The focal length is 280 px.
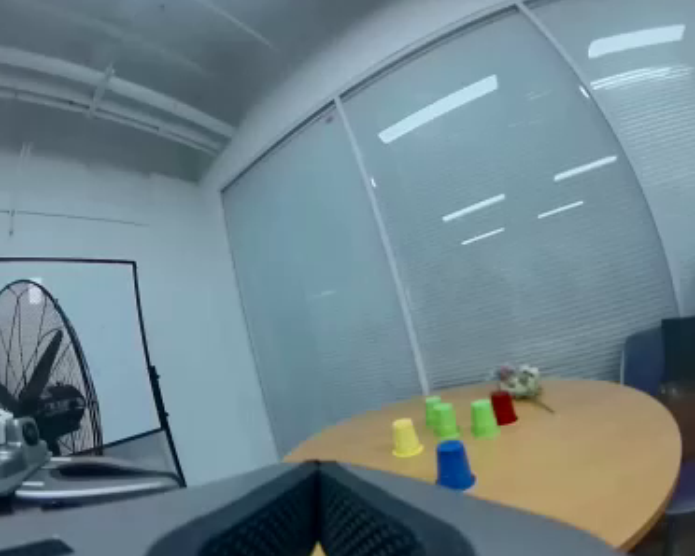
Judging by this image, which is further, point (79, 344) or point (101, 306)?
point (101, 306)

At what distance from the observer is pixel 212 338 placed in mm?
1720

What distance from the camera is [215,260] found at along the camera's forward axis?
1.927 m

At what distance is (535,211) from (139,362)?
6.256 feet

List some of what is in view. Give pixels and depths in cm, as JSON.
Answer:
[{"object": "blue cup", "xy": [453, 465], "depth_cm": 40.5}]

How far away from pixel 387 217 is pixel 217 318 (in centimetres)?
131.9

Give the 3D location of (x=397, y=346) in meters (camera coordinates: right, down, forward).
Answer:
(0.235, 0.315, 1.285)

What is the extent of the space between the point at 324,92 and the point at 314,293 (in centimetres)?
123.6

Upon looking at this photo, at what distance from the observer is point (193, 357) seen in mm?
1575

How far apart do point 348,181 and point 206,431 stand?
168.1cm

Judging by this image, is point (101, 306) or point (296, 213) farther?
point (296, 213)

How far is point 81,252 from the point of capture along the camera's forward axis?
1298 millimetres

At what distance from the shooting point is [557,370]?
94.0 cm

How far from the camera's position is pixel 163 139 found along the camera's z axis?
2.089 meters

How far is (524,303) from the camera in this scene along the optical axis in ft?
3.411

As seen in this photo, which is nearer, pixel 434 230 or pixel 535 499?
pixel 535 499

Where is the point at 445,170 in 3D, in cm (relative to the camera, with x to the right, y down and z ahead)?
(44.4, -49.1, 124.2)

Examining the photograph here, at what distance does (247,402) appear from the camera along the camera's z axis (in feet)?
5.462
